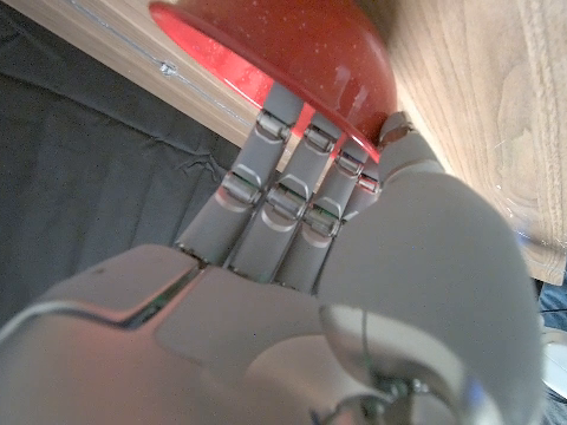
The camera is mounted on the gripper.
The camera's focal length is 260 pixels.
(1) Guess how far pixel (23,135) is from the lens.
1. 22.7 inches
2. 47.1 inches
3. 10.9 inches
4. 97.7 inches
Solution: 1.
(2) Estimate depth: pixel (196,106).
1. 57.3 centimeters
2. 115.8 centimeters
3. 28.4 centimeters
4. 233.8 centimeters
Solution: 1.
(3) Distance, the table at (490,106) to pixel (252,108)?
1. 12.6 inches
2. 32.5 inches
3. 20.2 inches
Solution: 1.
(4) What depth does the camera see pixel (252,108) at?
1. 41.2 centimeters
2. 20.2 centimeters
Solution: 1.
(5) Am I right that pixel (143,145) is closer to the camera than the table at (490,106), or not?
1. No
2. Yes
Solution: 1.
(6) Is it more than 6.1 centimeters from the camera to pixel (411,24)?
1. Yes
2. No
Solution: 1.
